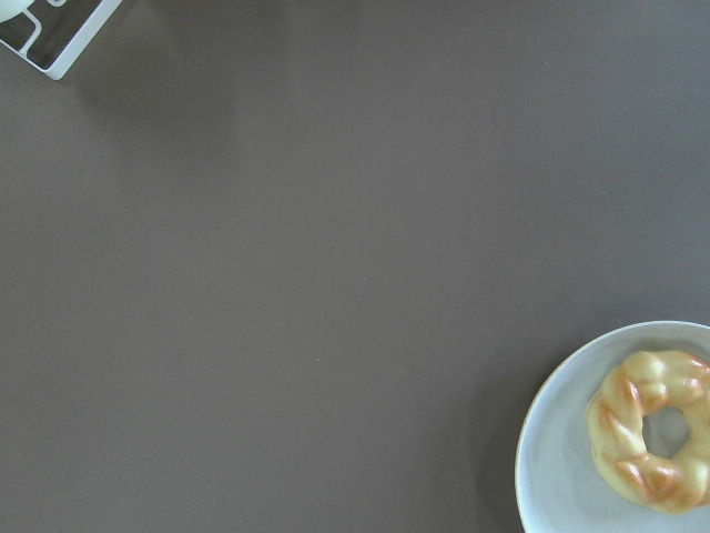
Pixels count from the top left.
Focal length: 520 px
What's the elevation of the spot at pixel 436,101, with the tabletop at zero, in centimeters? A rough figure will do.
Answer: 0 cm
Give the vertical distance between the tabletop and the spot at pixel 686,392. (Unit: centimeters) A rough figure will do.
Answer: 3 cm
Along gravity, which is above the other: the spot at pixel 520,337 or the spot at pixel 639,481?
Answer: The spot at pixel 639,481
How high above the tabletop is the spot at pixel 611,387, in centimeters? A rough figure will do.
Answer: 2 cm
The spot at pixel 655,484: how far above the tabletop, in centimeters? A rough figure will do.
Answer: 3 cm
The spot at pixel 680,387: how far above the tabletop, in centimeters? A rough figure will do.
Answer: 3 cm
